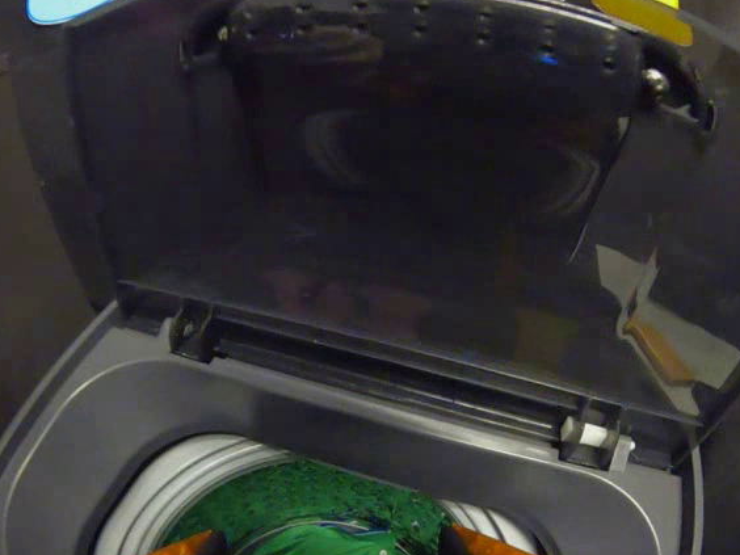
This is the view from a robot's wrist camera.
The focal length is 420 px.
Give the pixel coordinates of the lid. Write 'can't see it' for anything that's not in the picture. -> (406, 193)
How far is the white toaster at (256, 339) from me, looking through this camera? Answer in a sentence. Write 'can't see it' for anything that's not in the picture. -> can't see it
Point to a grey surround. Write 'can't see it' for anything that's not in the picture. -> (64, 454)
